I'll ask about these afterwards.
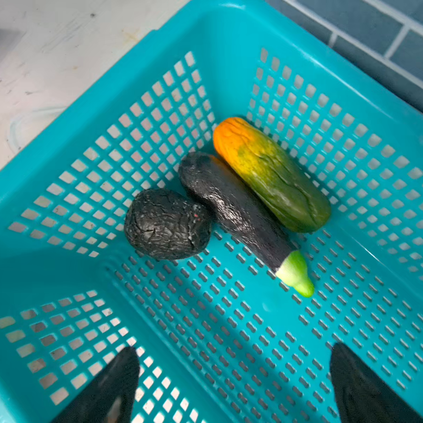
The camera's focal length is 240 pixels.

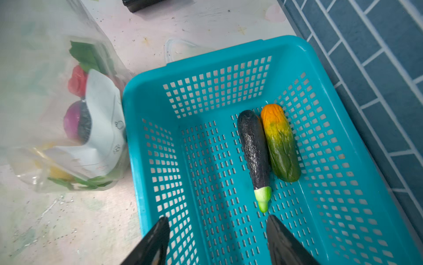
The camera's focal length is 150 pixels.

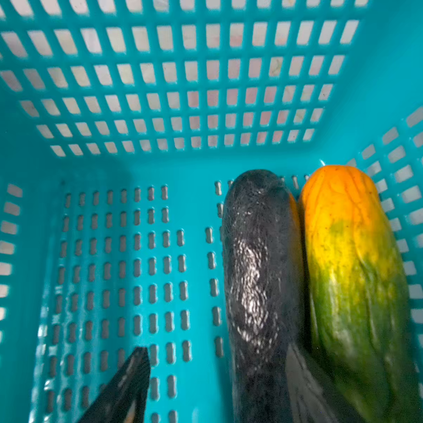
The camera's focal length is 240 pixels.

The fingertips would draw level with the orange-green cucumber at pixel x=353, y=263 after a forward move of 2.3 centimetres.
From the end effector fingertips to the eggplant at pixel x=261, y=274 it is 3.9 centimetres.
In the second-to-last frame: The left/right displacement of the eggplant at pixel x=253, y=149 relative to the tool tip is 6.4 centimetres to the right.
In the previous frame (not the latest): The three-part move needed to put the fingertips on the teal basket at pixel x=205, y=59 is 0.9 centimetres to the left, 8.6 centimetres up and 16.5 centimetres forward.
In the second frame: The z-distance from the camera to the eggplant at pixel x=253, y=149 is 24.2 centimetres.
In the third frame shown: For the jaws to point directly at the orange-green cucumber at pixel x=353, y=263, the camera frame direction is up.
